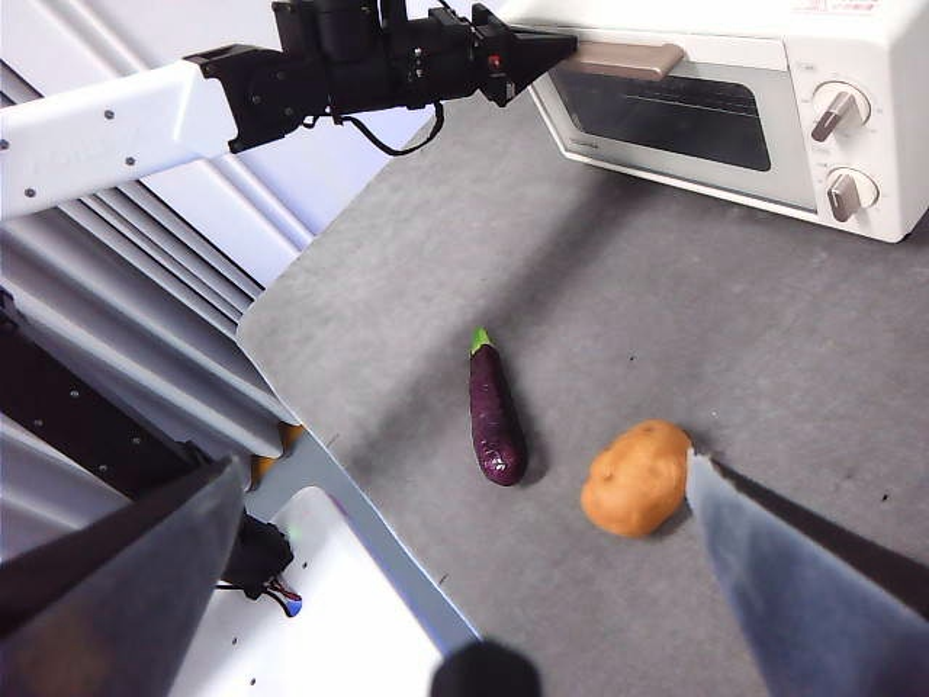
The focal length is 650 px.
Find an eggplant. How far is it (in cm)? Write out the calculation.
Pixel: (494, 411)
Opposite edges: (469, 415), (515, 401)
Span in pixels = √((515 - 469)² + (415 - 401)²) = 48 px
Physical span ≈ 4.4 cm
Depth = focal length × physical span / span in pixels = 650 × 4.4 / 48 = 59.6 cm
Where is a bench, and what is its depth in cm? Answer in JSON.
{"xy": [726, 334], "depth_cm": 53.8}
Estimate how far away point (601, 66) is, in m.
0.506
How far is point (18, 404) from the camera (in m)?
0.428
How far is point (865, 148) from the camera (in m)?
0.425
